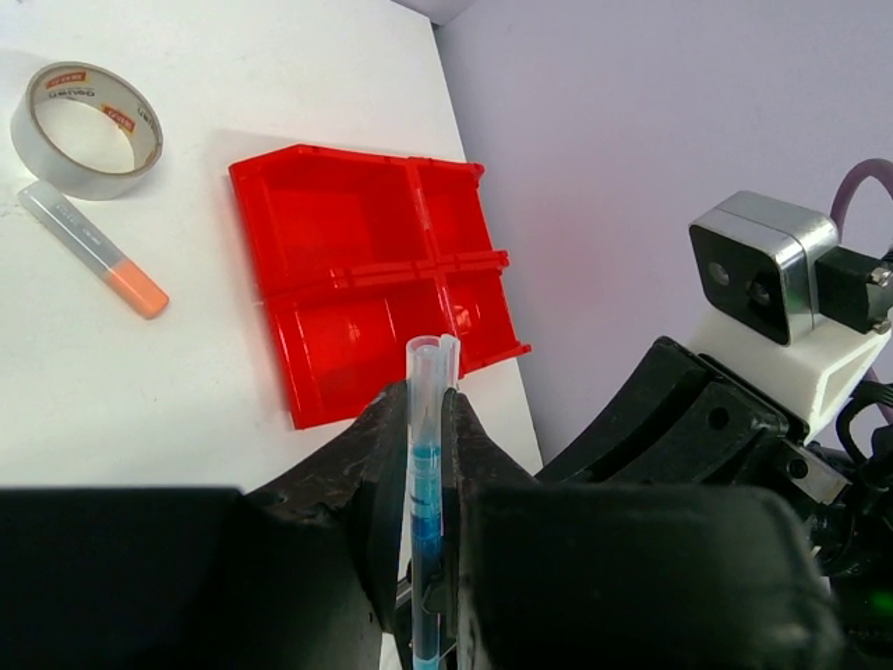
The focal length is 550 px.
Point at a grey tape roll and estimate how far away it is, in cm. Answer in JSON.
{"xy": [81, 83], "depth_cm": 39.7}
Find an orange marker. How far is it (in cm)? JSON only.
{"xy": [50, 208], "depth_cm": 38.2}
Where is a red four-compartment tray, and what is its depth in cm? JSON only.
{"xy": [321, 231], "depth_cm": 57.0}
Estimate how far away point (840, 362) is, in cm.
17.1
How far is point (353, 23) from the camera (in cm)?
67.4
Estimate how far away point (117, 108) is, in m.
0.421
